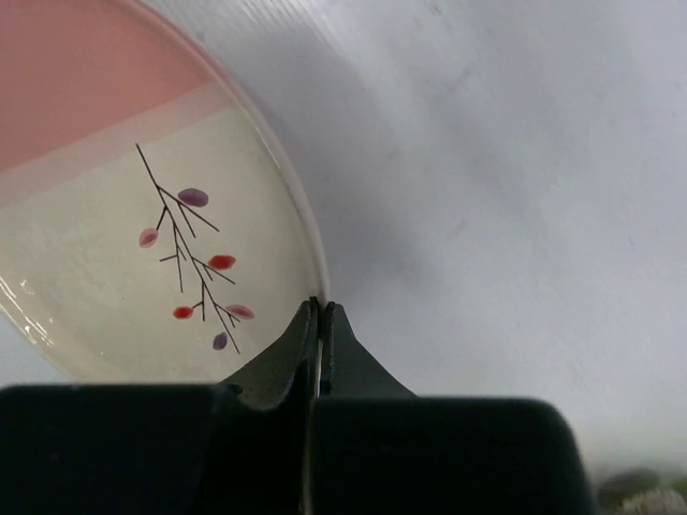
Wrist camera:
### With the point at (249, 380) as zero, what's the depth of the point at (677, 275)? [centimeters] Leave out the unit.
21.7

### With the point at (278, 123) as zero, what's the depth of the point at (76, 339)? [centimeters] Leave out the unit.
3.3

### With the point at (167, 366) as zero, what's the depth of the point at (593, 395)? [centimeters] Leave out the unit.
8.7

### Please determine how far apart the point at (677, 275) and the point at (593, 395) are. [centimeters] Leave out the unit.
11.6

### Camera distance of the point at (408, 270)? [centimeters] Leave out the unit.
26.6

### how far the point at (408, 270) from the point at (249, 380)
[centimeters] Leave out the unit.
19.6

